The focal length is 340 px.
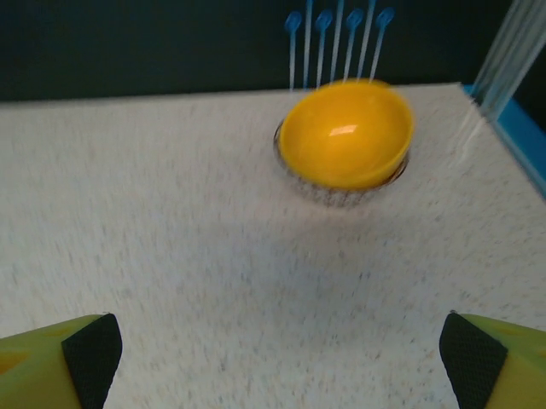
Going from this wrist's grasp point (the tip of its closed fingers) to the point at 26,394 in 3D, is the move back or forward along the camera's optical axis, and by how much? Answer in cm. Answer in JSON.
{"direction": "back", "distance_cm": 3.2}

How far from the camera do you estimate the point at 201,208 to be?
0.329 meters

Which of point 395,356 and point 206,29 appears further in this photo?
point 206,29

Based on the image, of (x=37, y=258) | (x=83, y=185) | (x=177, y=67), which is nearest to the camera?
(x=37, y=258)

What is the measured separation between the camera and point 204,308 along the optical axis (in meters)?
0.265

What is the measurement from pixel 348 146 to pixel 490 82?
27.7 cm

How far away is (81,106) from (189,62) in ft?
0.522

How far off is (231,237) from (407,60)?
339 millimetres

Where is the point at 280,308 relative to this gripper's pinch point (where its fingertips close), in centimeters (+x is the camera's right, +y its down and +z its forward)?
(0.3, 4.5, 17.0)

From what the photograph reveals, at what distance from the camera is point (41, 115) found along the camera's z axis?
0.432 m

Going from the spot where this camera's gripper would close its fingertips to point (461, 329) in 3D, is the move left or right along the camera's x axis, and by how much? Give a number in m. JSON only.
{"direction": "right", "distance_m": 0.045}

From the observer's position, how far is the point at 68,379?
0.072 meters

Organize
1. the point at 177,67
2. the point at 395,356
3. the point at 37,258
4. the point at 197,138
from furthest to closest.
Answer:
the point at 177,67 > the point at 197,138 > the point at 37,258 > the point at 395,356

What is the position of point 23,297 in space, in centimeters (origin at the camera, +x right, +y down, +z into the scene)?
(-20.7, 7.4, 27.3)

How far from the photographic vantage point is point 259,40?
0.410 metres

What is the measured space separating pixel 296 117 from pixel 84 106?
1.015 ft

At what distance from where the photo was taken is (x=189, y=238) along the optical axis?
0.307 metres

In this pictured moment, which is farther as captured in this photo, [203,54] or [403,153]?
[203,54]

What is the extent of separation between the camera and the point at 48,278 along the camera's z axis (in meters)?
0.285

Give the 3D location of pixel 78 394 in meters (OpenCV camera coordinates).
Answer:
(-0.045, 0.043, 0.076)

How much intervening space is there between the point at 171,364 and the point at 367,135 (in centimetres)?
25.0

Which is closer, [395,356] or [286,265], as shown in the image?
[395,356]

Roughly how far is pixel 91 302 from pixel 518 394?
287mm

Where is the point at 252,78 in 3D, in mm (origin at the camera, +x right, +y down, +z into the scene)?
(-30, -174, 448)

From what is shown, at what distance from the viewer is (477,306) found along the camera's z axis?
26.0 centimetres

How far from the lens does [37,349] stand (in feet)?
0.228

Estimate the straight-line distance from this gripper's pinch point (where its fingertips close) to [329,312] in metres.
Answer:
0.179
